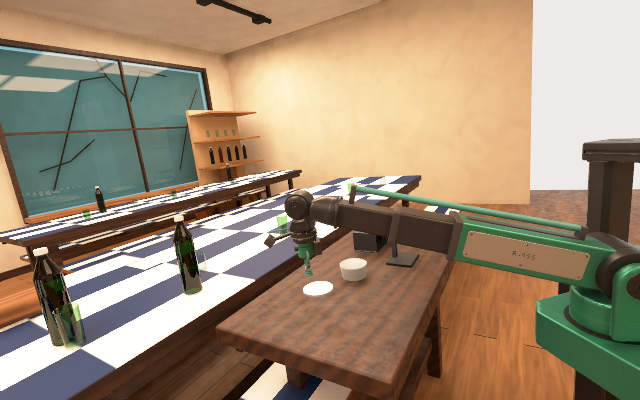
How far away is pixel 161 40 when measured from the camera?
5.889 meters

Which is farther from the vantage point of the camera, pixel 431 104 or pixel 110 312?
pixel 431 104

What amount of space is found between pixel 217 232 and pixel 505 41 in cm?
476.1

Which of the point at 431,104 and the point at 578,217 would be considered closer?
the point at 578,217

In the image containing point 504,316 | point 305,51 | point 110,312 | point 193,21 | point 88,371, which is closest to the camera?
point 88,371

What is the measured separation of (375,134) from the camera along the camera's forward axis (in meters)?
5.815

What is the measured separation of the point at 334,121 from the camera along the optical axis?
618.0 cm

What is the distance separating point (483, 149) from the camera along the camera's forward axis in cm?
497.1

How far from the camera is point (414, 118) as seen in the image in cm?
540.0

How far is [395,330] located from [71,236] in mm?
3215

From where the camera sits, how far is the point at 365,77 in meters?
5.675

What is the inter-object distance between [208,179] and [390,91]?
12.580ft

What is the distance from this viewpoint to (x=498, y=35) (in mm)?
4552

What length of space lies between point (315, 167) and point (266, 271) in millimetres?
5299

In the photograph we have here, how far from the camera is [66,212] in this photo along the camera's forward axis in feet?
14.581

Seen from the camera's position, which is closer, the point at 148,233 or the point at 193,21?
the point at 193,21

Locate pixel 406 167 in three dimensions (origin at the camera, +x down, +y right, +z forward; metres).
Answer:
(-0.576, 1.533, 5.657)

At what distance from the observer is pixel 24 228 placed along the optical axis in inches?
125.14

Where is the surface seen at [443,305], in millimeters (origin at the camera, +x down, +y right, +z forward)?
(796, 932, 2408)

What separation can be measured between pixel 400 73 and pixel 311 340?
5291 millimetres

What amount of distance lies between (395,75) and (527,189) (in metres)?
2.748

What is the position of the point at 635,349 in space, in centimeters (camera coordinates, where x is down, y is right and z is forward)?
(29.0, 61.2, 61.9)

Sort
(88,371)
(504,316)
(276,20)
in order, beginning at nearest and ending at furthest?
(88,371) → (504,316) → (276,20)
